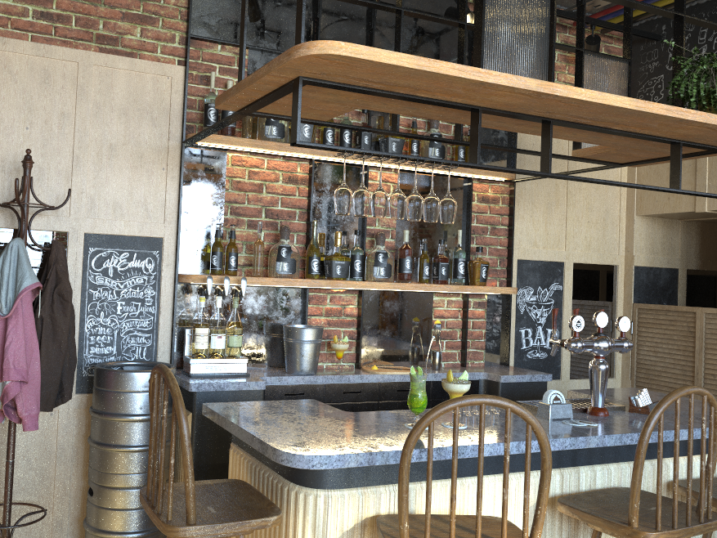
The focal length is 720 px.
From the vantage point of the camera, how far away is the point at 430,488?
1.93m

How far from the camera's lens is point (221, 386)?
3316 millimetres

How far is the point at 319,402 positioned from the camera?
2.93 m

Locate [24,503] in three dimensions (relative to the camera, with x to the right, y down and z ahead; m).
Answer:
(-1.50, 1.06, 3.16)

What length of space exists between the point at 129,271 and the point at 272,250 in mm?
733

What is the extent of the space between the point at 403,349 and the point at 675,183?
1.73 metres

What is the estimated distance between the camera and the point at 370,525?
228 cm

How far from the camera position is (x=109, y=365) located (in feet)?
11.0

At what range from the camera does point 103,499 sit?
3108mm

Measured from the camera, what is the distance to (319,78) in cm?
234

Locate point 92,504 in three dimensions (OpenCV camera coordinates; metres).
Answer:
(-1.18, 1.05, 3.15)

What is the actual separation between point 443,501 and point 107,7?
8.95 feet

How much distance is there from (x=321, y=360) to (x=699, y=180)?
2614 millimetres

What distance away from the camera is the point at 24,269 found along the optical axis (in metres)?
2.80

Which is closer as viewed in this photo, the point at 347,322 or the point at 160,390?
the point at 160,390

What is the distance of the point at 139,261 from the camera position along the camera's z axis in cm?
349

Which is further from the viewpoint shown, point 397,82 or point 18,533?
point 18,533

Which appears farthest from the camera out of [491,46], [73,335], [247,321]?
[247,321]

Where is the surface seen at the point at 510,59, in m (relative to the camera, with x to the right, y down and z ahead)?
(0.57, -0.80, 2.77)

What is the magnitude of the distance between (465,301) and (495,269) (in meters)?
0.31

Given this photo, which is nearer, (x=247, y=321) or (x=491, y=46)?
(x=491, y=46)

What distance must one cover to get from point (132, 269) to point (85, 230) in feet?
0.97

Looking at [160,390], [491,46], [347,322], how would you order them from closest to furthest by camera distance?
[160,390]
[491,46]
[347,322]
